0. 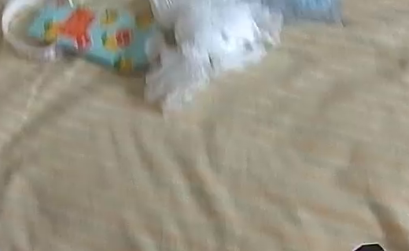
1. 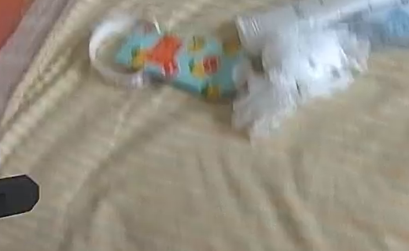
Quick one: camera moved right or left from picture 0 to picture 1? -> left
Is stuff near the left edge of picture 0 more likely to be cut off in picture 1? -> no
